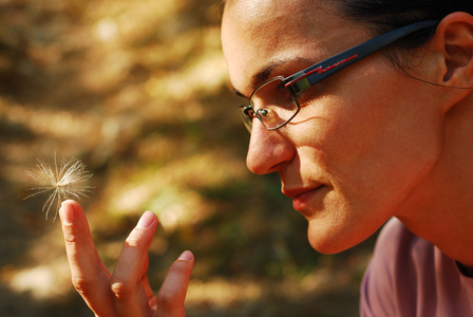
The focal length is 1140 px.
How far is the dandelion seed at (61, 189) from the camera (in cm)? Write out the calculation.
Opposite edges: (24, 199), (79, 159)
Actual size ≈ 4.4 cm
Apparent size = sqrt((79 - 24)^2 + (199 - 159)^2) = 68 px
Distance from the camera = focal length * actual size / apparent size = 1140 * 4.4 / 68 = 73.8 cm
